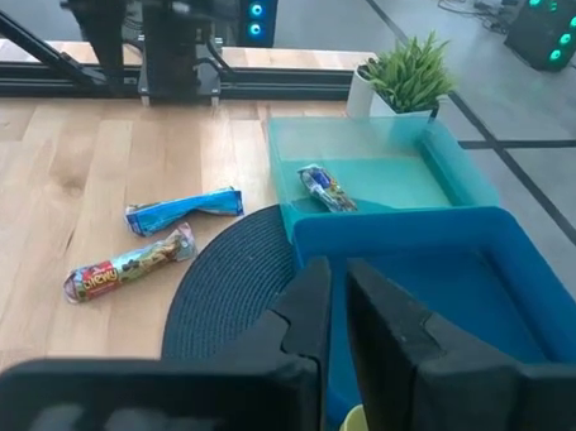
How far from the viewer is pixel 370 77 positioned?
63.7 cm

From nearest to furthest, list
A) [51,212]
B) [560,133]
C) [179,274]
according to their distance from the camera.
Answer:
[179,274], [51,212], [560,133]

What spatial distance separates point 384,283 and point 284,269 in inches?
14.99

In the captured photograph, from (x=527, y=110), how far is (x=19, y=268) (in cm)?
326.7

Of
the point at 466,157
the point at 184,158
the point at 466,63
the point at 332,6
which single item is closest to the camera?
the point at 466,157

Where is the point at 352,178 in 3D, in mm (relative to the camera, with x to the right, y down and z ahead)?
(95, -54, 597)

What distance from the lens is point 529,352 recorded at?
0.424 metres

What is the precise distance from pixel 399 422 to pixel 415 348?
1.5 centimetres

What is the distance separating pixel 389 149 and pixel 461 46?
3601mm

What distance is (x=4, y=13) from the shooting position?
0.552 metres

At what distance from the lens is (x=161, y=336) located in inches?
15.44

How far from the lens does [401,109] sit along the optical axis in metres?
0.598

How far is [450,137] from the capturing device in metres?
0.577

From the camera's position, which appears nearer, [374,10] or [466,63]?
[466,63]

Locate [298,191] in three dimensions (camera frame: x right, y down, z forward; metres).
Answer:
(0.014, -0.033, 0.555)

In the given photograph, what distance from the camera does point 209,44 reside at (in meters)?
0.638

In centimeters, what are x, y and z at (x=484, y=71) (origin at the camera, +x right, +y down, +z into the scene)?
(161.8, -118.9, 329.5)

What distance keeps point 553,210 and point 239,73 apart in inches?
80.17

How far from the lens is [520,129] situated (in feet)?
8.767

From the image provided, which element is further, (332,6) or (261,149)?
(332,6)

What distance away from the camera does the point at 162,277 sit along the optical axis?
44.0 cm

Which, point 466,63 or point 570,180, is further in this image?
point 466,63

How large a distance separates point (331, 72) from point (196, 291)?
525mm
